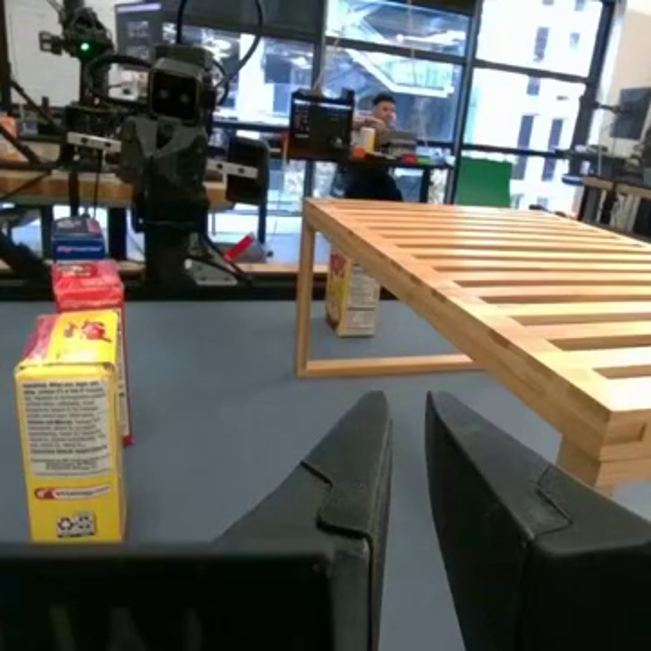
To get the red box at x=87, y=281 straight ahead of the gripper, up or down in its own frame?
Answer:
Down
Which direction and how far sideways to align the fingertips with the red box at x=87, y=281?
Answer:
Left 18.9 centimetres
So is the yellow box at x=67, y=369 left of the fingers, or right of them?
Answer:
Left
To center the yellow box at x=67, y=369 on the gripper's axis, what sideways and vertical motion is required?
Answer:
Left 14.3 centimetres, then down 5.7 centimetres
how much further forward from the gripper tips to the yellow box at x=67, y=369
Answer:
Approx. 13.8 centimetres
